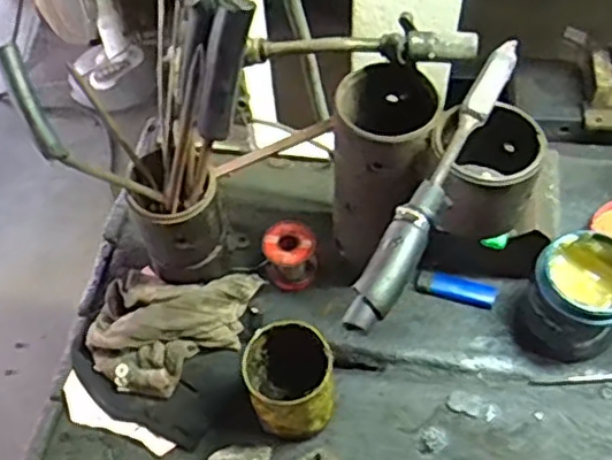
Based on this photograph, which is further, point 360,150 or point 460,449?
point 460,449

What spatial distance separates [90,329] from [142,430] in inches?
4.71

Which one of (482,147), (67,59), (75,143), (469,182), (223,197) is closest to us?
(469,182)

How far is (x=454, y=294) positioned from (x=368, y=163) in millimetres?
214

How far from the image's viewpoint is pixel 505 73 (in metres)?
0.584

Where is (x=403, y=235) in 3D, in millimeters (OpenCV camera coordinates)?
(69, 4, 508)

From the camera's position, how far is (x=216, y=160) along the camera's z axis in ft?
2.754

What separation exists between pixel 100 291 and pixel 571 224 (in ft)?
1.721

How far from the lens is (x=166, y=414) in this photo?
2.300ft

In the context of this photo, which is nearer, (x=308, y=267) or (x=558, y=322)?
(x=558, y=322)

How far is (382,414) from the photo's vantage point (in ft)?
2.262

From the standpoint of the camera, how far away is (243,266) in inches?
31.27

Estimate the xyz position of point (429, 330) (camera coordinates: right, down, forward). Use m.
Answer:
(0.127, 0.103, 0.733)

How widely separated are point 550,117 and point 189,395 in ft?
2.433

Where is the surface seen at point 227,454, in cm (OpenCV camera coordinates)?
(-7.1, 20.3, 64.1)

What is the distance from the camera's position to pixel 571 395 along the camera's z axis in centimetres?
69.2

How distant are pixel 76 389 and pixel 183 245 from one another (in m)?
0.194

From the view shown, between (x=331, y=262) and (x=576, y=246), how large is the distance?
0.811ft

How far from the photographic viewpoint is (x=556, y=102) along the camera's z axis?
1.178 meters

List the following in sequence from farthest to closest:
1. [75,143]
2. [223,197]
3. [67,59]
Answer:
[67,59] > [75,143] > [223,197]

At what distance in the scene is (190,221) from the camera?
63.7cm

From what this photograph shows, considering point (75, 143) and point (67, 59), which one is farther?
point (67, 59)

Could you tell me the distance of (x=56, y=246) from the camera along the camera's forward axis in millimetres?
1760
